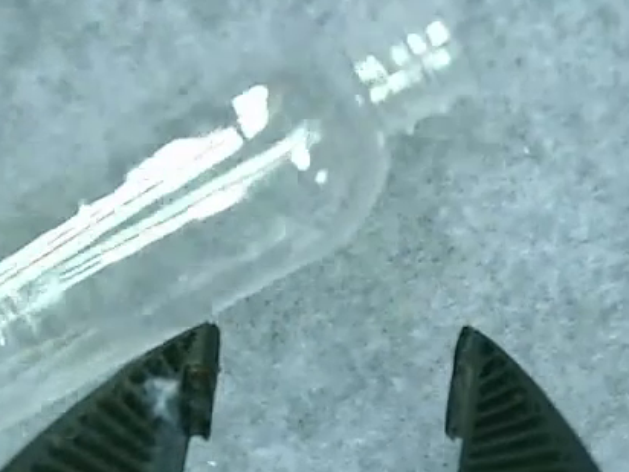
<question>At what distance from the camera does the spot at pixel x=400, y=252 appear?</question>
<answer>About 0.145 metres</answer>
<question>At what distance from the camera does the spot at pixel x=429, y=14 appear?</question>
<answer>About 0.124 metres</answer>
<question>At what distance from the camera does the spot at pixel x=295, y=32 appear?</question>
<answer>About 0.124 metres</answer>
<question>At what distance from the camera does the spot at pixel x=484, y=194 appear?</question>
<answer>About 0.139 metres</answer>
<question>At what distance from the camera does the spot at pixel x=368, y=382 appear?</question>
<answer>About 0.159 metres</answer>
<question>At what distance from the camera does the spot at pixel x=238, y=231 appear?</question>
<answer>About 0.142 metres</answer>
